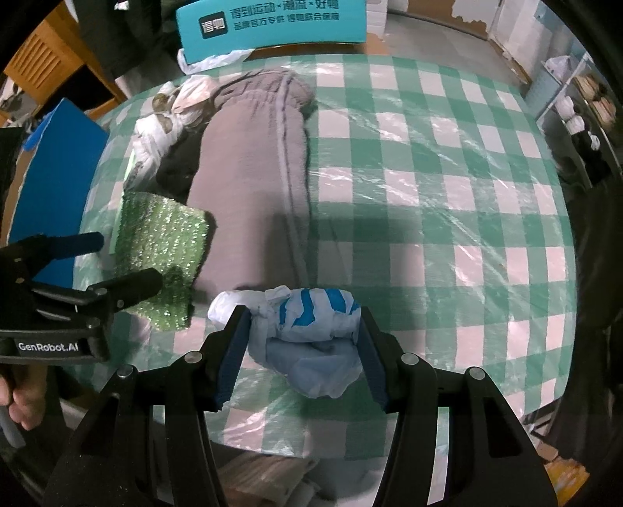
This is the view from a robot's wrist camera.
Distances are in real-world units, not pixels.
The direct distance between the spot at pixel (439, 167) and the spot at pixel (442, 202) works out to 3.7 cm.
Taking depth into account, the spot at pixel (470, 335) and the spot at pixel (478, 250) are 7.3 cm apart.
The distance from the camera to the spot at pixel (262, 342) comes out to 10.6 cm.
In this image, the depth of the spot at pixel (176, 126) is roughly 17.7 cm.
